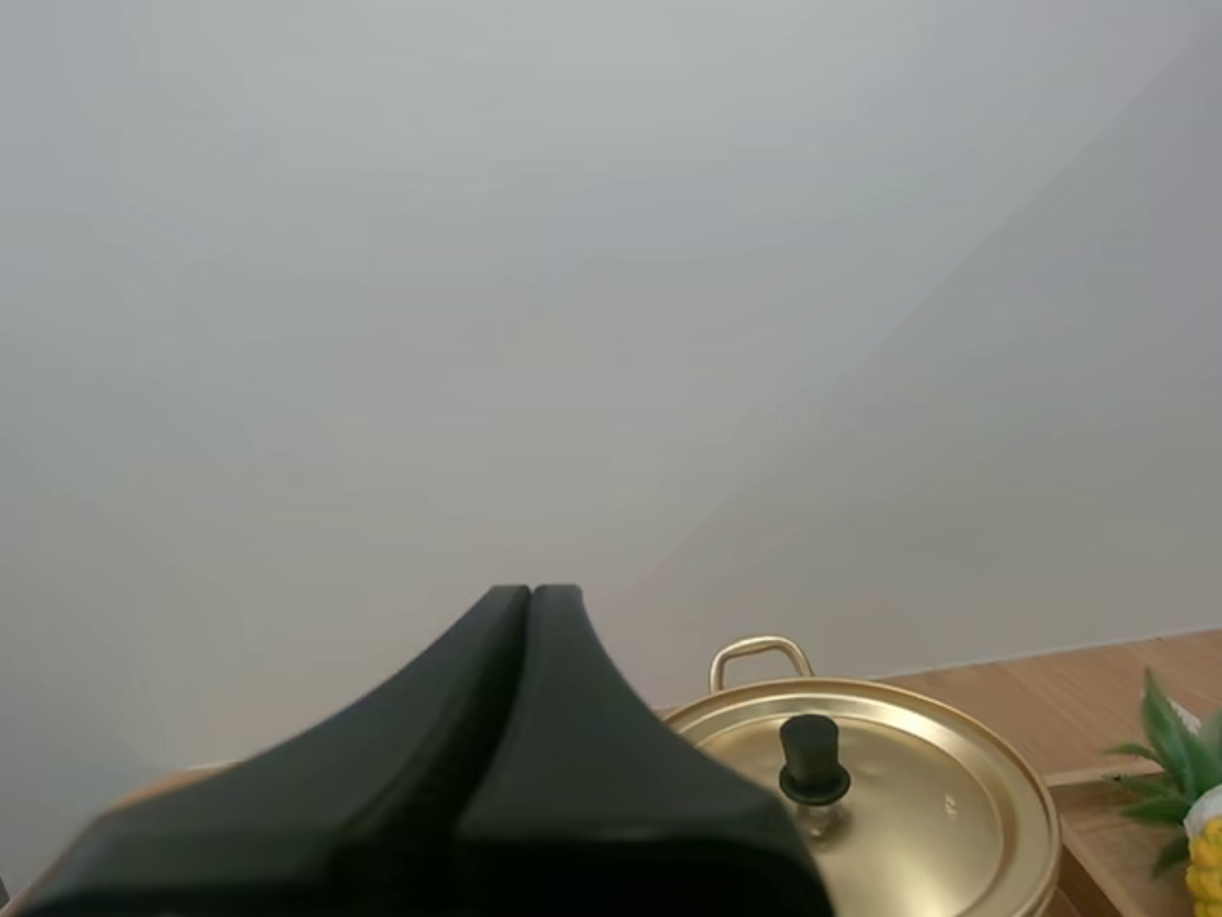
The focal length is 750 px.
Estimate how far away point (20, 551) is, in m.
0.480
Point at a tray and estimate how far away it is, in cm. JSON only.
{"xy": [1110, 851], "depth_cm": 32.6}
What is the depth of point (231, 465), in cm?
46.9
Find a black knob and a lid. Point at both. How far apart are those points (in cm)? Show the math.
Black knob: at (812, 774), depth ≈ 28.7 cm
Lid: at (927, 820), depth ≈ 27.1 cm
Gap across the image ≈ 4.0 cm
Depth gap = 28.7 - 27.1 = 1.6 cm
Distance = √(gap across the image² + depth gap²) = √(4.0² + 1.6²) = 4.3 cm
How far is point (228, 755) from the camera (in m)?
0.517
